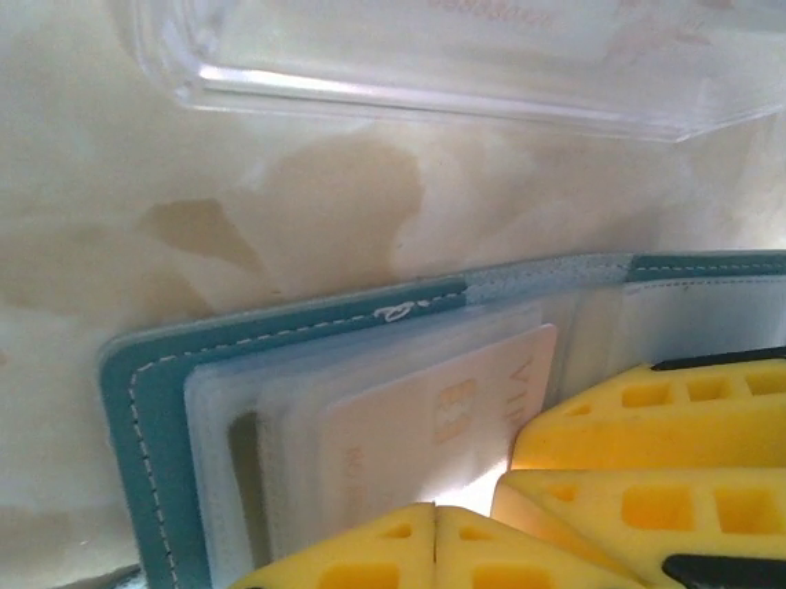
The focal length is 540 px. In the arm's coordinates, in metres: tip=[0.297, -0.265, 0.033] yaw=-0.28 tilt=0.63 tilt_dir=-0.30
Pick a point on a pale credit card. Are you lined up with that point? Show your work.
Pale credit card: at (441, 413)
Where the gripper would land, going straight down: (413, 507)
Gap right in the picture ≈ 0.006 m
Gap up in the picture ≈ 0.018 m
Picture right, in the arm's axes = (cos(yaw), sin(yaw)) = (cos(-0.28), sin(-0.28)) = (0.961, -0.276)
Picture up, in the arm's axes = (-sin(yaw), cos(yaw)) = (0.276, 0.961)
Move = gap right × picture right + gap up × picture up = 0.006 × (0.961, -0.276) + 0.018 × (0.276, 0.961) = (0.011, 0.016) m
Target = tip + move = (0.297, -0.265) + (0.011, 0.016) = (0.308, -0.249) m
Distance to move = √(0.011² + 0.016²) = 0.019 m
Lined up (within 0.02 m)? 0.019 < 0.02, so yes
